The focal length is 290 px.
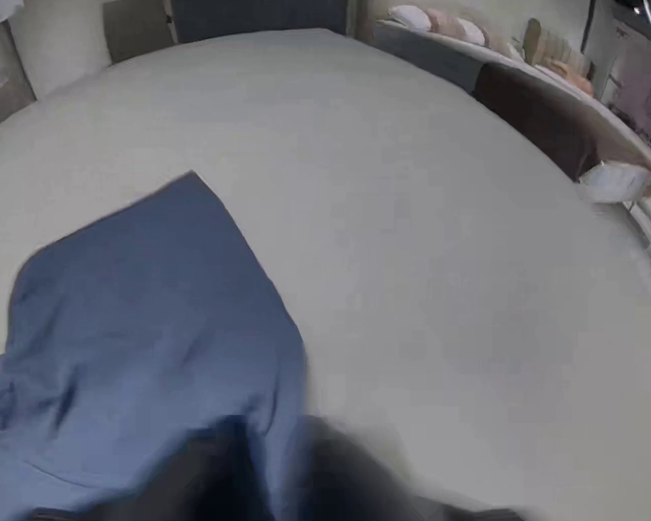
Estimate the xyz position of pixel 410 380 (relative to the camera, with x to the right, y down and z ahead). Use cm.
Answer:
(4.3, 5.7, 12.9)

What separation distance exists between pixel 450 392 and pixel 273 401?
8.8 centimetres

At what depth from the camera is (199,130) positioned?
267 millimetres

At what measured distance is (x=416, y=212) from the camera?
20.6cm

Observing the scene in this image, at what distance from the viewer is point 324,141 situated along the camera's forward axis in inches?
10.23

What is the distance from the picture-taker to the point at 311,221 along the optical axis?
7.42 inches

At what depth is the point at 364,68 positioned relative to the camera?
1.555 feet

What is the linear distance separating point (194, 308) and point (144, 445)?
7.5 cm

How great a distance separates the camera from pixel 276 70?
42.7cm

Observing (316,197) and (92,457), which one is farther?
(316,197)

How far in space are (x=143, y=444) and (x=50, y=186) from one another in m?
0.301

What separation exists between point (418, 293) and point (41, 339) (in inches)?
9.13

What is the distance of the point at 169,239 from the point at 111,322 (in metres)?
0.066

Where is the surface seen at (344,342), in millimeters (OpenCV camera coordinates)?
(10, 40, 139)

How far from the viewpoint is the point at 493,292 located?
16.9 cm

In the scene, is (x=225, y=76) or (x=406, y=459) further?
(x=225, y=76)

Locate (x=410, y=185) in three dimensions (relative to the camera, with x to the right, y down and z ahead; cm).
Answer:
(7.0, -6.2, 22.7)

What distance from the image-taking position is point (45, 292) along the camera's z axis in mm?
130

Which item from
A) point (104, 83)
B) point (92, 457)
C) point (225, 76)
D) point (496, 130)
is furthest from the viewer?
point (104, 83)

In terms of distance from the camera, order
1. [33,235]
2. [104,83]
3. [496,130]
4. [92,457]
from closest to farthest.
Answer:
[92,457] < [33,235] < [496,130] < [104,83]

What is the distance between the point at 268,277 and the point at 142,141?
239 millimetres

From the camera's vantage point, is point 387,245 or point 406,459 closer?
point 406,459

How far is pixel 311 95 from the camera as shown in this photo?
341mm
